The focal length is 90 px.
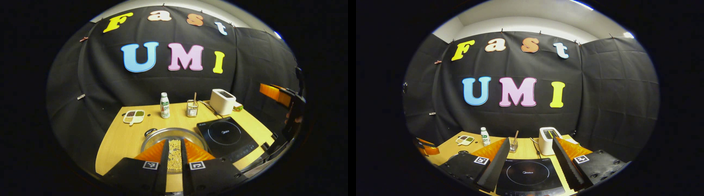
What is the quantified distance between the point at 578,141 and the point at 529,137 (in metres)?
0.67

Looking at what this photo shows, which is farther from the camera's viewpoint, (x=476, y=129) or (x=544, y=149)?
(x=476, y=129)

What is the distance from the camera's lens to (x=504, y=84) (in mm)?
803

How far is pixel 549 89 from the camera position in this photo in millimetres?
880

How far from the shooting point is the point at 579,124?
96.0 centimetres

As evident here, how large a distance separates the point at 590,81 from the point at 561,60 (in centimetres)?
44.6

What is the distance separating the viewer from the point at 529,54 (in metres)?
0.81

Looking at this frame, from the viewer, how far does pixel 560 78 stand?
2.917 ft

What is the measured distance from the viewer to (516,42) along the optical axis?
2.506 feet

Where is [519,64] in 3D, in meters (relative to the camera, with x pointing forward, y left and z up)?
(0.802, 0.104, 0.404)

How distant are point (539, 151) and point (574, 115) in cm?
68.9

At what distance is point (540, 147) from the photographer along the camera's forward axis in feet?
1.79

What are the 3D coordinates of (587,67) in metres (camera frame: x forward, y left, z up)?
(0.879, -0.732, 0.474)

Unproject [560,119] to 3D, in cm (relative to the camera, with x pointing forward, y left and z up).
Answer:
(94.2, -34.5, -25.6)

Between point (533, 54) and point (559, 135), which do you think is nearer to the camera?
point (559, 135)

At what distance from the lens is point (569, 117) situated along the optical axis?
37.88 inches

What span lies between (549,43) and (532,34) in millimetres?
256

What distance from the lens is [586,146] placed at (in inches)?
30.70

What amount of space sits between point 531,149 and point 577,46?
1.53 m

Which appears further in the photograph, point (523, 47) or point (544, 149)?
point (523, 47)

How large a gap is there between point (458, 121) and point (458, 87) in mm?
429
